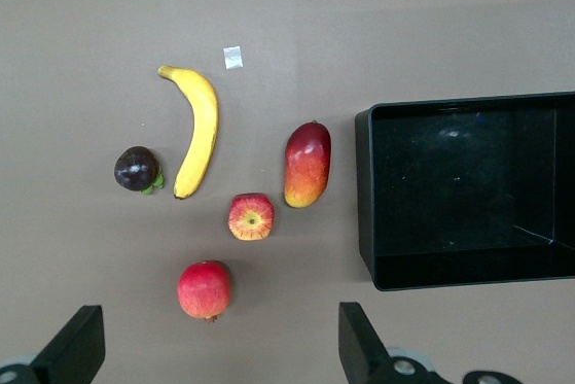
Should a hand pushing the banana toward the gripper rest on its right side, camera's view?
no
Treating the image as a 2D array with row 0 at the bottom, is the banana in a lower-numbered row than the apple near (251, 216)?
no
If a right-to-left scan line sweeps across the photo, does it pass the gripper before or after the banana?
before
